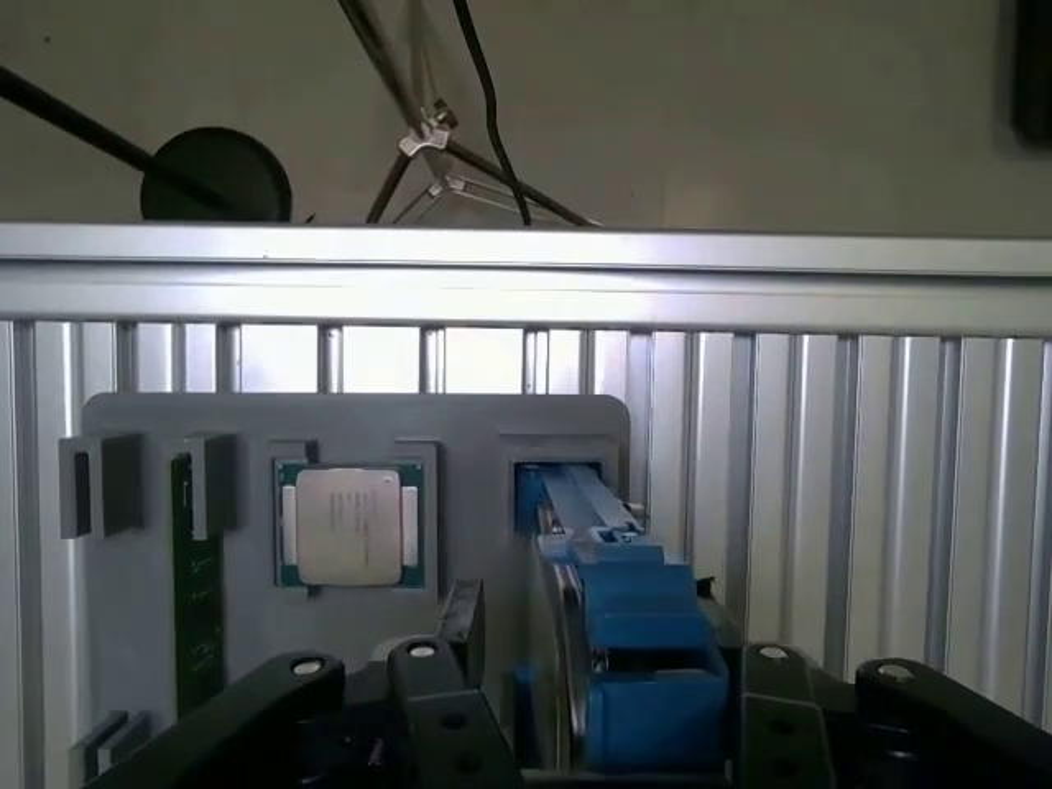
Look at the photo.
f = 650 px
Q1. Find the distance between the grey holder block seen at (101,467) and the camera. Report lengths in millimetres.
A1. 223 millimetres

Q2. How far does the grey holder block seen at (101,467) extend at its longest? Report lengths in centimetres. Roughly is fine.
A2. 4 centimetres

